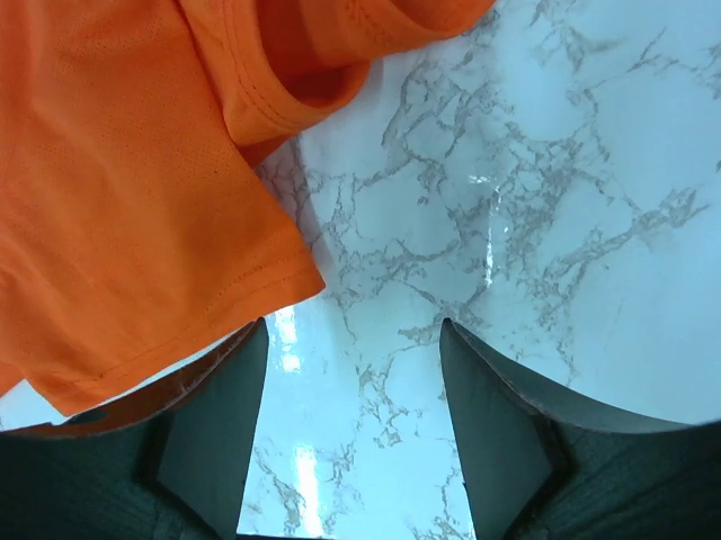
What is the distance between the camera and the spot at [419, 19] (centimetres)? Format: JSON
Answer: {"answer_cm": 14.3}
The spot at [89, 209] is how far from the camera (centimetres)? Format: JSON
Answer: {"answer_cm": 16.4}
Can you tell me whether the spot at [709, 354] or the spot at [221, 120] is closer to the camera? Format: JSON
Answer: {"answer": "spot at [221, 120]"}
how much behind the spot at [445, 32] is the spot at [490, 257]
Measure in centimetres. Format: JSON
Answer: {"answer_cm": 3.2}
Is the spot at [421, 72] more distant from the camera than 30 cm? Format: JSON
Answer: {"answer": false}
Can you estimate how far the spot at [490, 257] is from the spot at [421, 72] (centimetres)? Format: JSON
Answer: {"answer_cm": 7.4}
